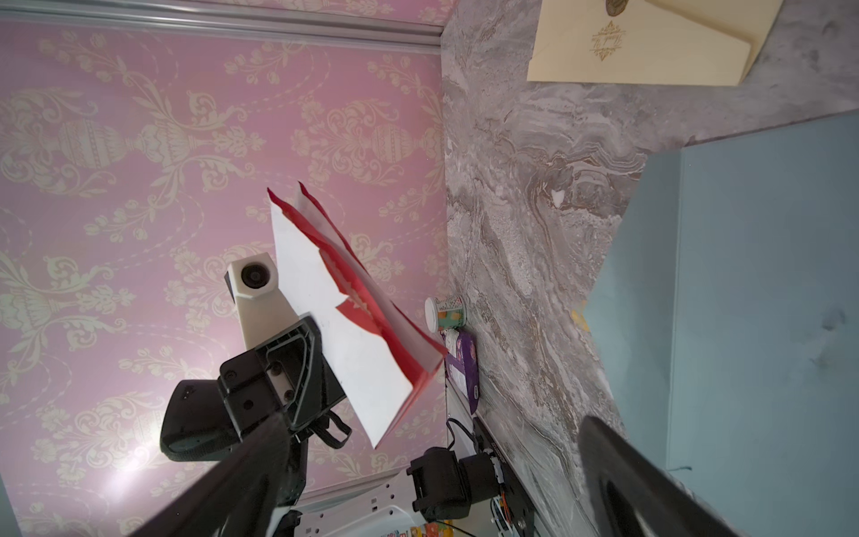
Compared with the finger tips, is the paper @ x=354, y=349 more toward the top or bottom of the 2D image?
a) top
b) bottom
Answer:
a)
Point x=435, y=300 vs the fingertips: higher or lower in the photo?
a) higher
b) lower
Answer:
a)
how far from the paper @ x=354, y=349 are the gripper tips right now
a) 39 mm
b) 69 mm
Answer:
b)
